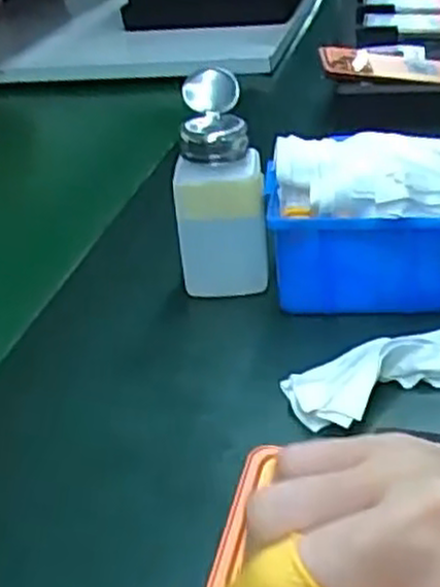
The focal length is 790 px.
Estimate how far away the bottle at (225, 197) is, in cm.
48.1
